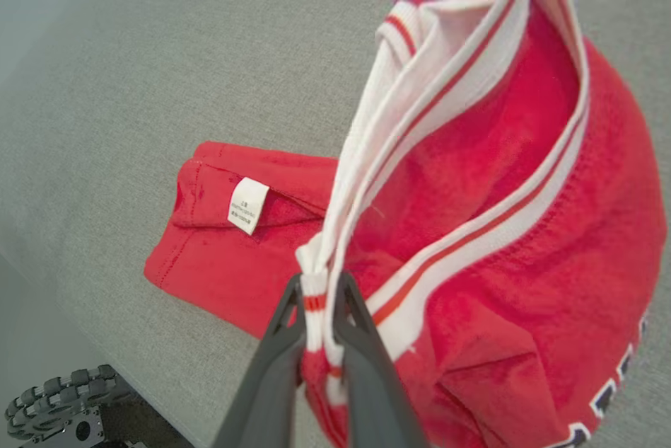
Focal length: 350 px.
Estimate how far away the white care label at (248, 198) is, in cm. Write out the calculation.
Physical span: about 3.1 cm
Endpoints: (238, 227), (255, 180)
Apparent span = sqrt((255 - 238)^2 + (227 - 180)^2) = 50 px
Distance = focal length * physical span / apparent span = 350 * 3.1 / 50 = 21.7 cm
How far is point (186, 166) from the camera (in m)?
0.250
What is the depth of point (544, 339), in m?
0.139
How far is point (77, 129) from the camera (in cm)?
33.2
